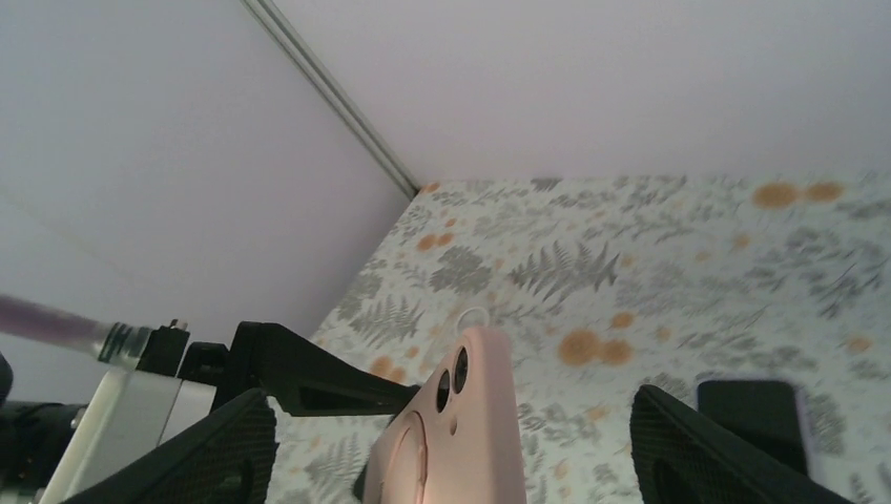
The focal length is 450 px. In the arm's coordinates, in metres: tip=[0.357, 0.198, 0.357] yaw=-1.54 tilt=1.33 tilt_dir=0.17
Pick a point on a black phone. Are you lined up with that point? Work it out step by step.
Black phone: pixel (750, 406)
Where the gripper would land if lowered straight down: (533, 483)
Error right in the picture ~ 0.078 m
Error up in the picture ~ 0.146 m
Picture right, in the arm's axes = (cos(yaw), sin(yaw)) = (cos(-1.54), sin(-1.54)) = (0.031, -1.000)
Picture up, in the arm's axes = (-sin(yaw), cos(yaw)) = (1.000, 0.031)
Move = error right * picture right + error up * picture up = 0.078 * (0.031, -1.000) + 0.146 * (1.000, 0.031) = (0.148, -0.073) m
Goal = tip + move = (0.357, 0.198) + (0.148, -0.073) = (0.505, 0.125) m
Length of the move = sqrt(0.148**2 + (-0.073)**2) = 0.165 m
Lined up (within 0.02 m)? 0.165 >= 0.02, so no
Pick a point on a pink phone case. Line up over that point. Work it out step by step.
Pink phone case: pixel (447, 456)
Where the gripper would land if lowered straight down: (533, 483)
Error right in the picture ~ -0.033 m
Error up in the picture ~ 0.019 m
Picture right, in the arm's axes = (cos(yaw), sin(yaw)) = (cos(-1.54), sin(-1.54)) = (0.031, -1.000)
Picture up, in the arm's axes = (-sin(yaw), cos(yaw)) = (1.000, 0.031)
Move = error right * picture right + error up * picture up = -0.033 * (0.031, -1.000) + 0.019 * (1.000, 0.031) = (0.018, 0.034) m
Goal = tip + move = (0.357, 0.198) + (0.018, 0.034) = (0.375, 0.232) m
Length of the move = sqrt(0.018**2 + 0.034**2) = 0.038 m
Lined up before moving (within 0.02 m)? 0.038 >= 0.02, so no
